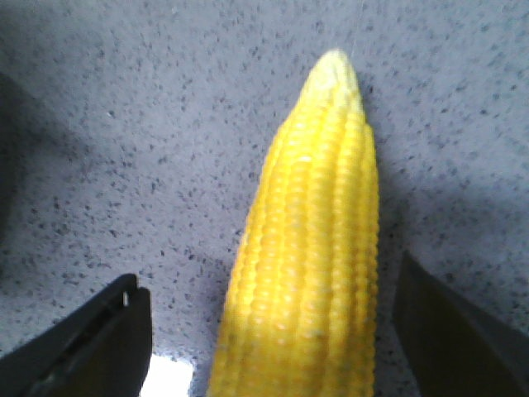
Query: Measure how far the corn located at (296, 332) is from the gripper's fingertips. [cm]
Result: It's 1.1 cm.
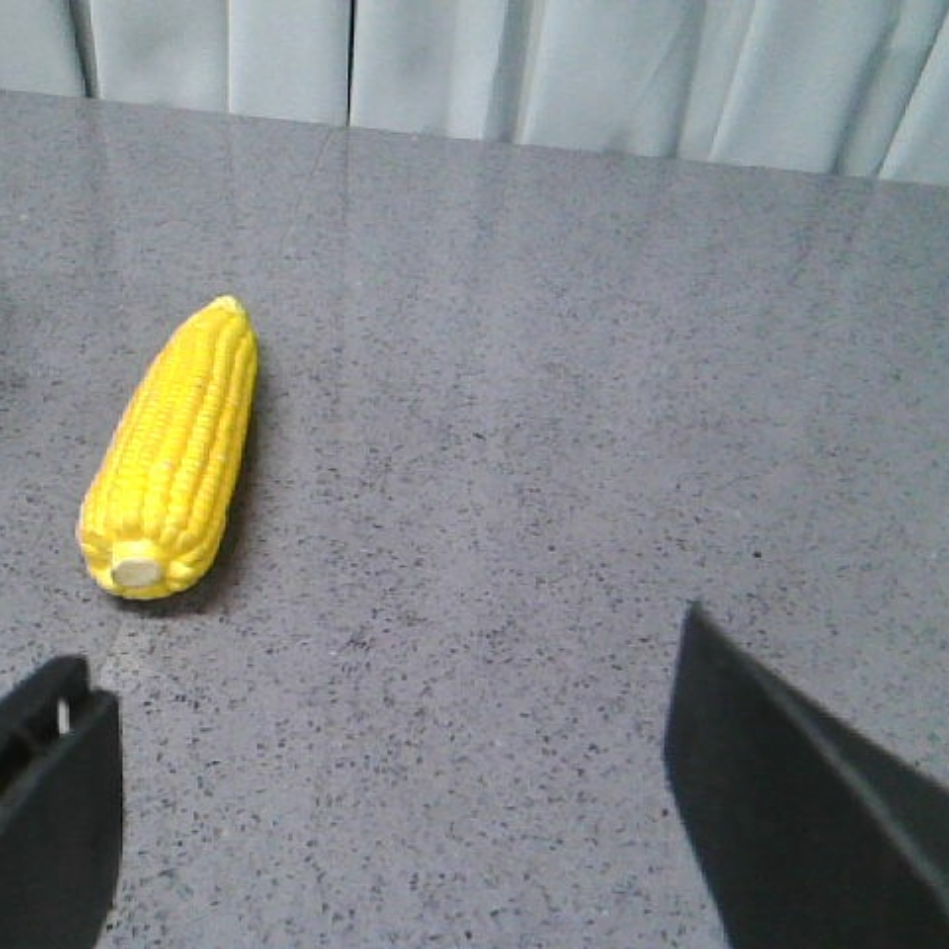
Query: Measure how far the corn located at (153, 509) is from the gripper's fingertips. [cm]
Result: It's 22.3 cm.
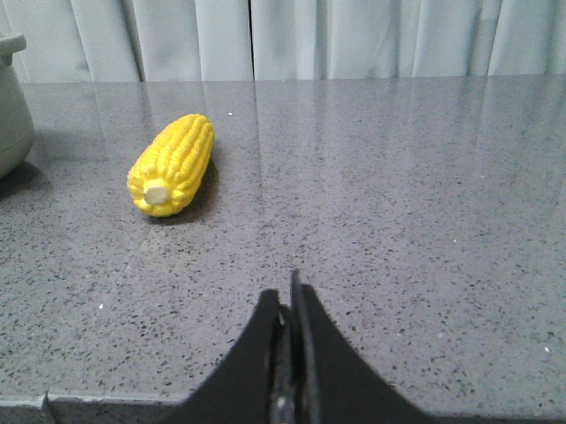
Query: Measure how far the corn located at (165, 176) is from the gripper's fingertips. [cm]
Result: It's 20.9 cm.
